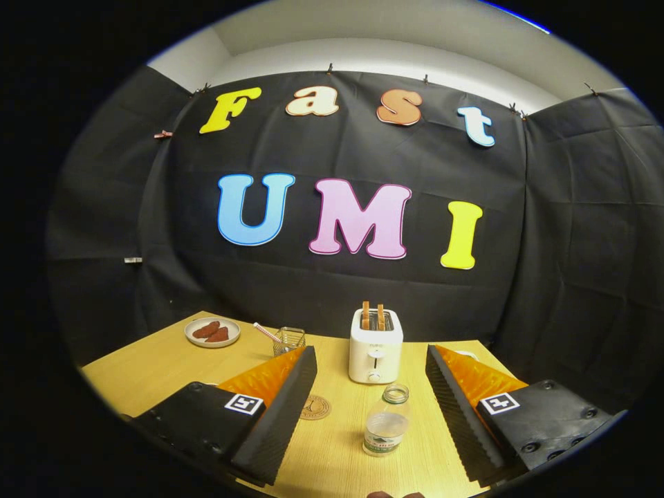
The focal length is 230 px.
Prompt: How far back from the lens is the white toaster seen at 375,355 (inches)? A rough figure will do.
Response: Approximately 18 in.

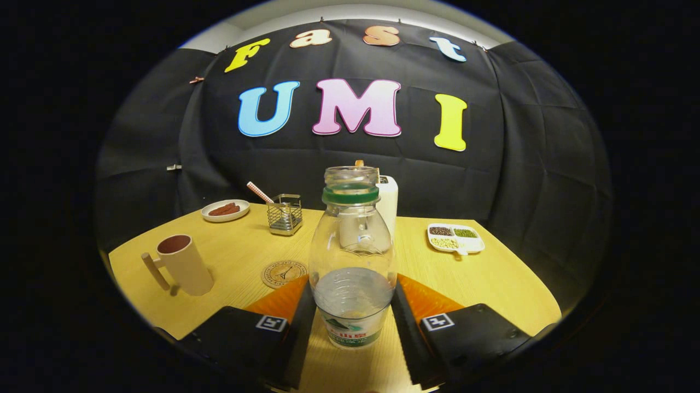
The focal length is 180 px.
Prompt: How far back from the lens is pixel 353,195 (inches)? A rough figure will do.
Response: Approximately 4 in.

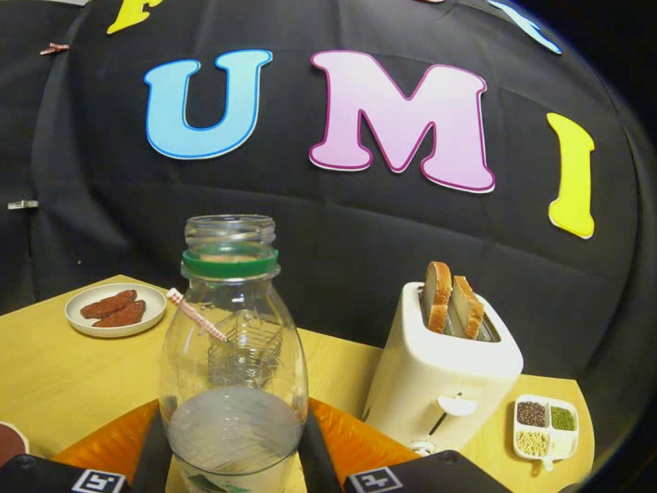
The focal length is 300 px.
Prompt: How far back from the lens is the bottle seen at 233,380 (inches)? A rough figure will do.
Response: Approximately 3 in.

